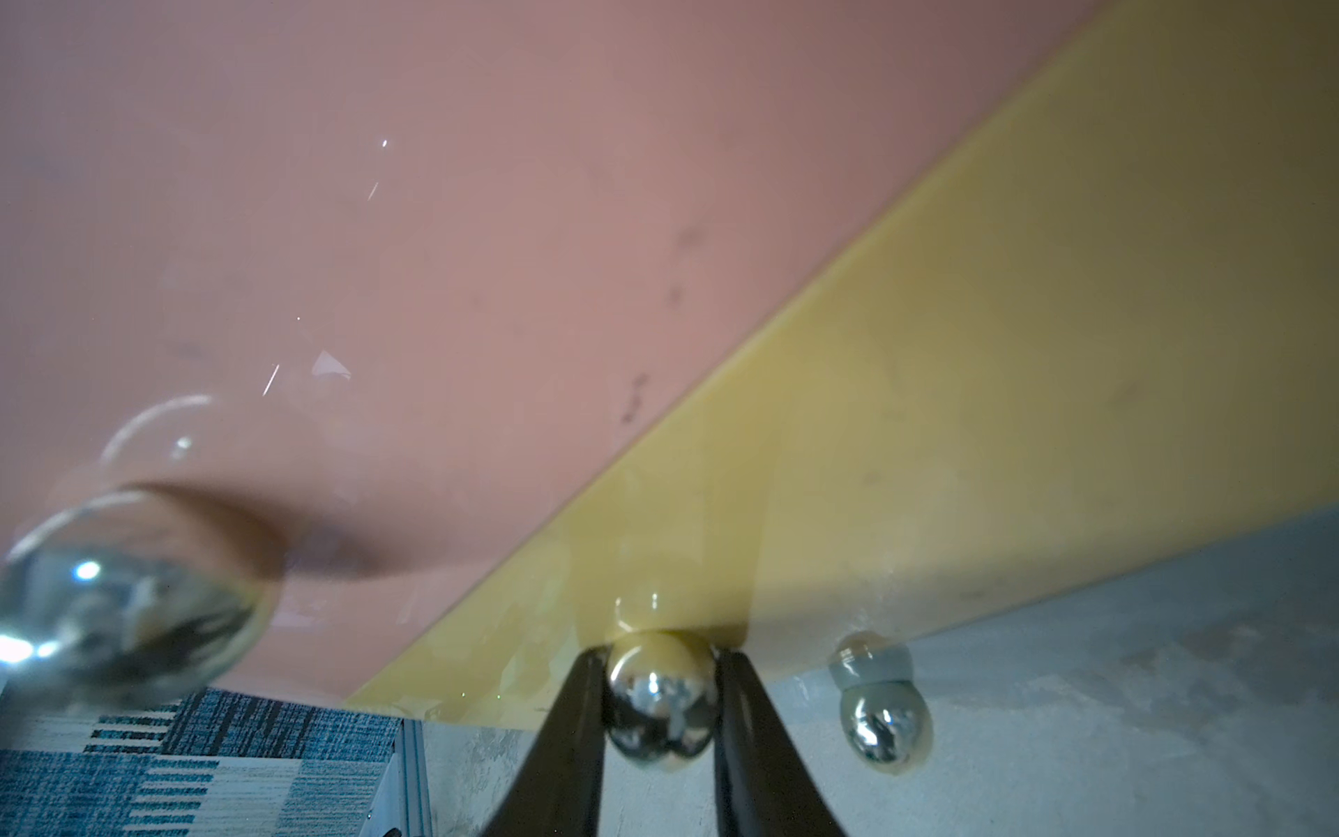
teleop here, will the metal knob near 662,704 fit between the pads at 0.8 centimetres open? No
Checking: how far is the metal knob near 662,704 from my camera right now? 8.1 centimetres
